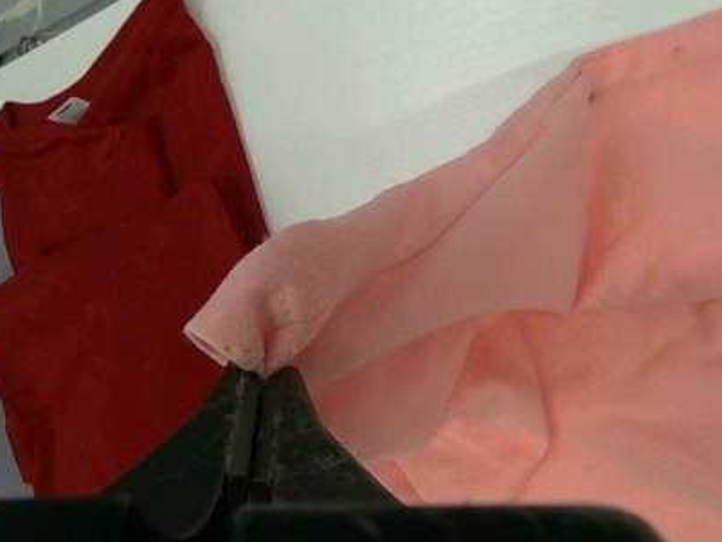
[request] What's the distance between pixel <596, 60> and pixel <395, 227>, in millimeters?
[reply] approx 138 mm
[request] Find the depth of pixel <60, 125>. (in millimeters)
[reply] The depth is 415 mm.
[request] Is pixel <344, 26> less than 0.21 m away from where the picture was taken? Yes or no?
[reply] No
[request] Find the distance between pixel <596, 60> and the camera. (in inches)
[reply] The camera is 11.7 in from pixel <596, 60>.
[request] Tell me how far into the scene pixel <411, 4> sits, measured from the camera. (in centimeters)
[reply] Roughly 33.8 cm.
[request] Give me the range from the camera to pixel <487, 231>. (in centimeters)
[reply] Roughly 25.3 cm from the viewpoint.
